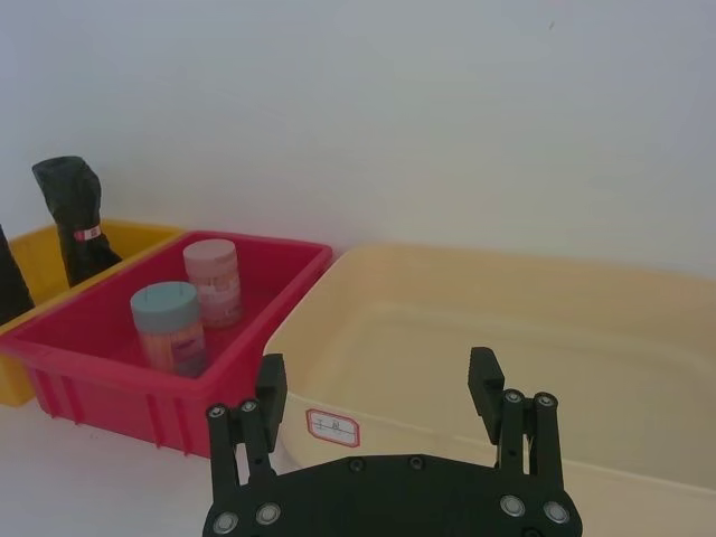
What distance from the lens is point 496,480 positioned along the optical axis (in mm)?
107

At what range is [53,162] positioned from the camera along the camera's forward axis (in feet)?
1.39

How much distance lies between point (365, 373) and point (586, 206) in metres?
0.25

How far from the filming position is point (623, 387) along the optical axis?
0.34 metres

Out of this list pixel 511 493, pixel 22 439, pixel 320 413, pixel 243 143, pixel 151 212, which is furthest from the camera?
pixel 151 212

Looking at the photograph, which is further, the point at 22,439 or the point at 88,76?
the point at 88,76

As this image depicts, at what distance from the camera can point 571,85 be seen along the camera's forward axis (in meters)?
0.36

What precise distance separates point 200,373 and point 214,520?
27.9cm

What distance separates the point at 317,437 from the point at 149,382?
115 millimetres

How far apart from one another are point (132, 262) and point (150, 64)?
20.8cm

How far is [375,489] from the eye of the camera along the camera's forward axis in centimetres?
10.6

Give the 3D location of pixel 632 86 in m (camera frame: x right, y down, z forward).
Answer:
(0.216, -0.144, 0.345)

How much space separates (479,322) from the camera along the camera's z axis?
17.29 inches

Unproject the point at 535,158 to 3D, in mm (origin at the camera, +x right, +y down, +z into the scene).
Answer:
(155, -98, 387)

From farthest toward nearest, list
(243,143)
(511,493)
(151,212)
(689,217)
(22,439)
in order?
(151,212), (243,143), (689,217), (22,439), (511,493)

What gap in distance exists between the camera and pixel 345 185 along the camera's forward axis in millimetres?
450

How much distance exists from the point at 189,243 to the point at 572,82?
1.339ft

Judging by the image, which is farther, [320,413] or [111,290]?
[111,290]

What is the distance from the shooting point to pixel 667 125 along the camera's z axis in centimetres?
35.0

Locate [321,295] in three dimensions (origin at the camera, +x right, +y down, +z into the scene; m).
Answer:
(-0.032, 0.023, 0.371)

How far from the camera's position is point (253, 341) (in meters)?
0.31

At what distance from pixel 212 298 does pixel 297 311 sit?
13.6 cm

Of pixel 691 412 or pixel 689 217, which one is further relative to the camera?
pixel 689 217
